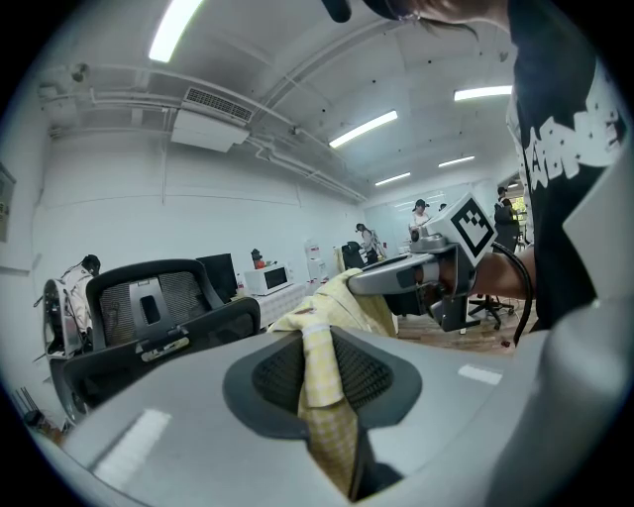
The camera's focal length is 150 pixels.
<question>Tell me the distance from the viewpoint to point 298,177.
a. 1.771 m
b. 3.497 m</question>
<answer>b</answer>
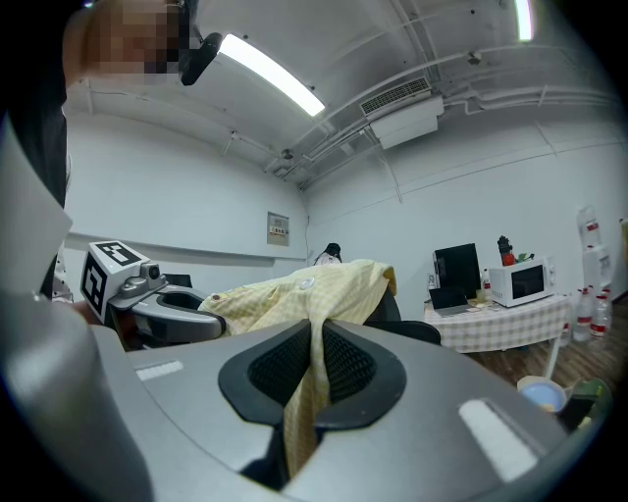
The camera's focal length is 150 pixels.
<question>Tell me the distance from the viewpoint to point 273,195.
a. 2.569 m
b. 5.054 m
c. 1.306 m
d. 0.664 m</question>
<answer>a</answer>
